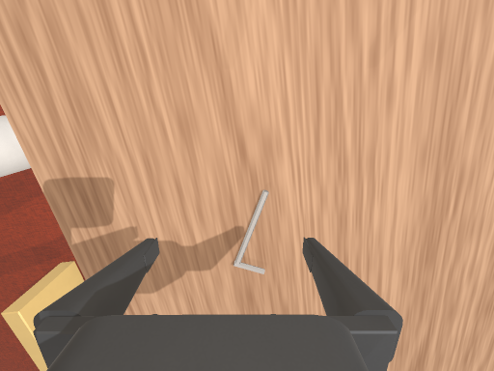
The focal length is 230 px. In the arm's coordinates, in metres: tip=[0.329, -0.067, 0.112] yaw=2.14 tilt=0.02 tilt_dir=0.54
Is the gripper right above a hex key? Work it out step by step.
Hex key: pixel (249, 235)
Where the gripper would land: (236, 201)
Offset right in the image ≈ 0.011 m
Offset up in the image ≈ -0.029 m
Image right, in the arm's axes = (cos(yaw), sin(yaw)) = (cos(2.14), sin(2.14)) = (-0.539, 0.842)
Image up, in the arm's axes = (-sin(yaw), cos(yaw)) = (-0.842, -0.539)
Move = offset right × image right + offset up × image up = 0.011 × (-0.539, 0.842) + (-0.029) × (-0.842, -0.539) = (0.018, 0.025) m
Target = tip + move = (0.329, -0.067) + (0.018, 0.025) = (0.347, -0.042) m
Length of the move = √(0.018² + 0.025²) = 0.031 m
Lined up (within 0.02 m)? 0.031 ≥ 0.02, so no
